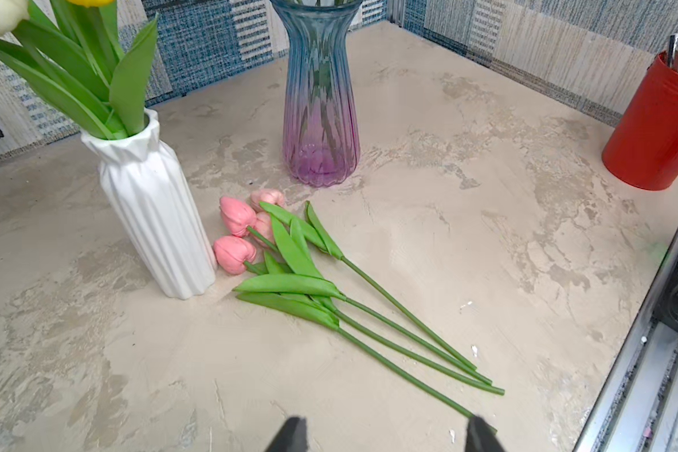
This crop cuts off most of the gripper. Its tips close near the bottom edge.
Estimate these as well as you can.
Q1. Tell me how far the end effector's fingertips are from the pink tulip at 232,249.
A1. The pink tulip at 232,249 is 35.2 cm away.

Q2. Left or right of the gripper: the white vase at 145,184?
A2. From what I can see, left.

Q3. How far from the camera would you say the white vase at 145,184 is?
A3. Maybe 29.6 cm.

